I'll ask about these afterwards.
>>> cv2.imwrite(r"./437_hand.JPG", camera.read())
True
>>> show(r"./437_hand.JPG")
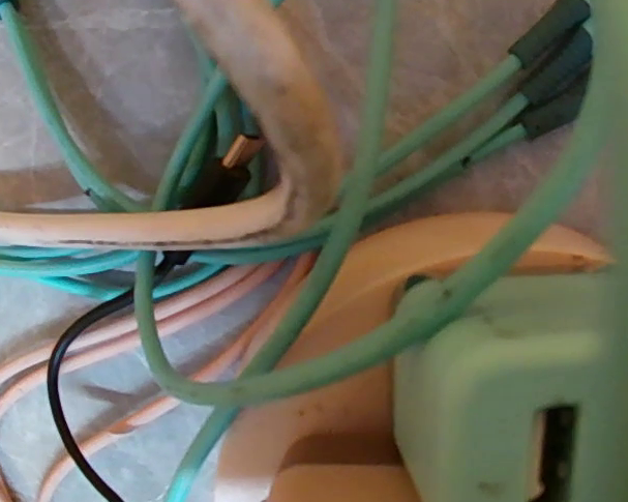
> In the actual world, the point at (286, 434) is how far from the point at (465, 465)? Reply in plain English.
Going straight from the point at (286, 434) to the point at (465, 465) covers 4.7 cm.
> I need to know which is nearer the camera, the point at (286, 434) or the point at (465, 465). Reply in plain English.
Of the point at (286, 434) and the point at (465, 465), the one in front from the camera's view is the point at (465, 465).
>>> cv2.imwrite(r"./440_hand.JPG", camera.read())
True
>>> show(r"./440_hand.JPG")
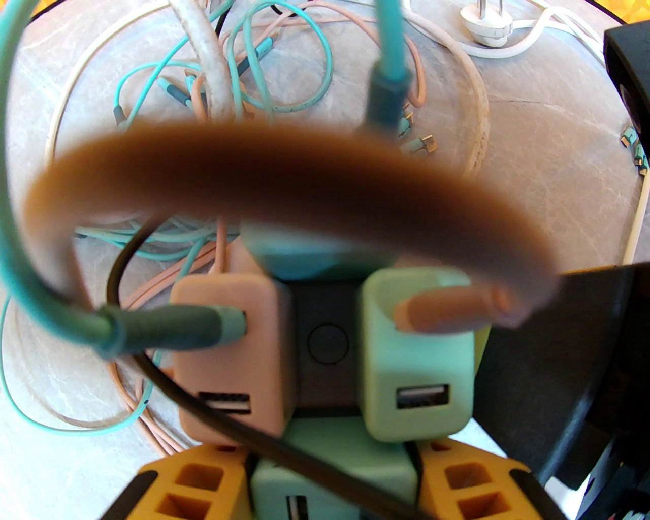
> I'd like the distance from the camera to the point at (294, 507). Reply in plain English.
The distance between the lens and the point at (294, 507) is 6.5 cm.
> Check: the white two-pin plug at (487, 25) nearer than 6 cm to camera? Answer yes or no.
no
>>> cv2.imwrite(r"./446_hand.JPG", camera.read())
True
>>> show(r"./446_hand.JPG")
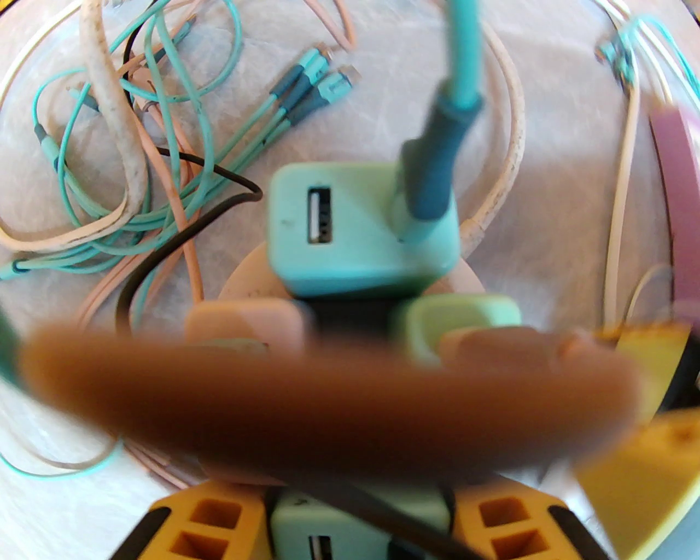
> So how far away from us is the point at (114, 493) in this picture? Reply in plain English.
The depth of the point at (114, 493) is 14.1 cm.
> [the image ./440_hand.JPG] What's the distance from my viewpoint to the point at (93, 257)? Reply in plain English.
The estimated depth of the point at (93, 257) from the camera is 15.0 cm.
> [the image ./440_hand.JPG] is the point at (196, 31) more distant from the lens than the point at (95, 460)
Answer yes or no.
no
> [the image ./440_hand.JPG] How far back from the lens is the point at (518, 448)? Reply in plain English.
Relative to the camera, the point at (518, 448) sits at a depth of 6.8 cm.
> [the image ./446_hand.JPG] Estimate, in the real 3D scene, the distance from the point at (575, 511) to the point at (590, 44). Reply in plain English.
Between the point at (575, 511) and the point at (590, 44), the distance is 30.5 cm.
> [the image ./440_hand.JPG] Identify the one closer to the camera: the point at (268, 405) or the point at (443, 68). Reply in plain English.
Measured from the camera, the closer of the point at (268, 405) and the point at (443, 68) is the point at (268, 405).
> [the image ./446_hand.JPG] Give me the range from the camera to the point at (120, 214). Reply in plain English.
The point at (120, 214) lies at roughly 13.2 cm from the camera.
